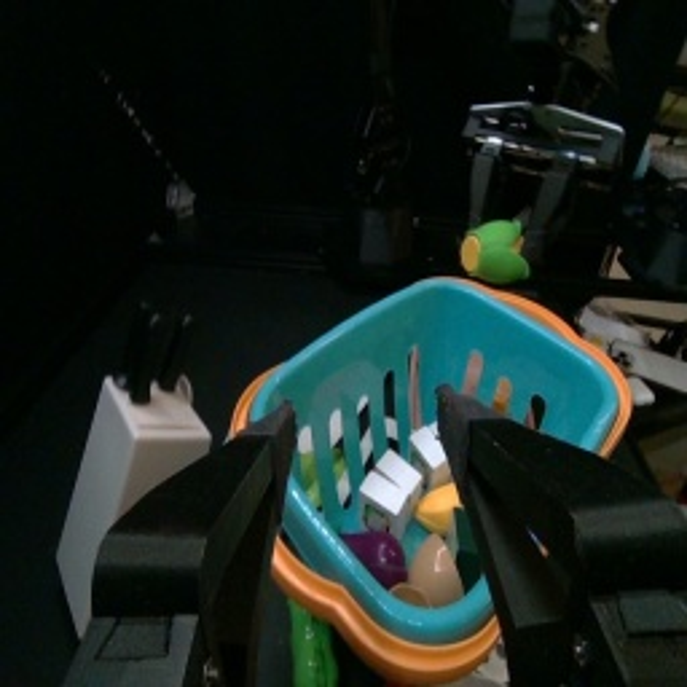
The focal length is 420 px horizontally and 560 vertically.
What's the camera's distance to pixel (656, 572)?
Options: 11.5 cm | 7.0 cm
7.0 cm
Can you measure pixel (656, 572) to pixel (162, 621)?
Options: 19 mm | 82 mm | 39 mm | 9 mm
82 mm
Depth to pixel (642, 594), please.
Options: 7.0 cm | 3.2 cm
7.0 cm
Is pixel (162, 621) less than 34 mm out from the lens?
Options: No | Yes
No
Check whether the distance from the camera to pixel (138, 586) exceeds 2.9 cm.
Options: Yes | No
Yes
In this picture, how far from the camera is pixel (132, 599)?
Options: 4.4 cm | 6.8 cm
6.8 cm
